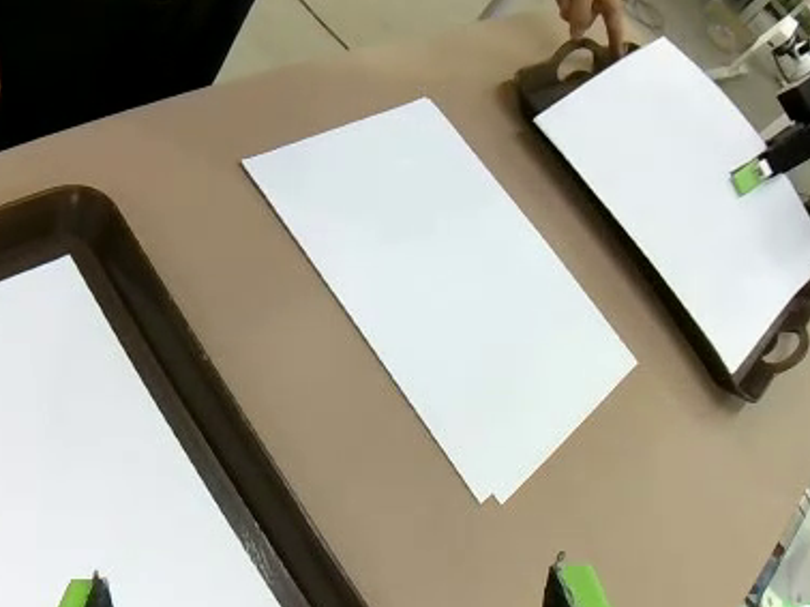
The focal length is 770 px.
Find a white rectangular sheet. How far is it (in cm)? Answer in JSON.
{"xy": [504, 354], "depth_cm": 57.2}
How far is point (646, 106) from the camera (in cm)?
68.9
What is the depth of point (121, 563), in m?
0.399
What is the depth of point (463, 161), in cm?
64.7
